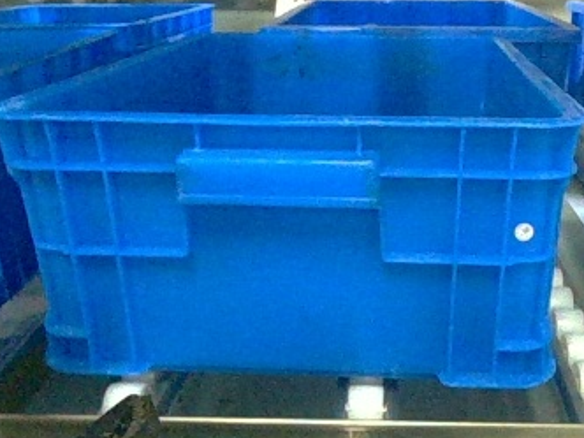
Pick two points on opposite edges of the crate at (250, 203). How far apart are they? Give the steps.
Real size ≈ 29.2 cm
Edges: (24, 195), (558, 215)
Apparent size = √((558 − 24)² + (215 − 195)²) = 534 px
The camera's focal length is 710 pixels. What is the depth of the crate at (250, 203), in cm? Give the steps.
Distance = focal length × real size / apparent size = 710 × 29.2 / 534 = 38.8 cm
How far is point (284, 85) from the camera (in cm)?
77.8
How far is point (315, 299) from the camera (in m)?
0.407
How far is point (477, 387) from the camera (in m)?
0.420
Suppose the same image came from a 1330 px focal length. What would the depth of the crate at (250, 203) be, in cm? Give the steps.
Distance = focal length × real size / apparent size = 1330 × 29.2 / 534 = 72.7 cm
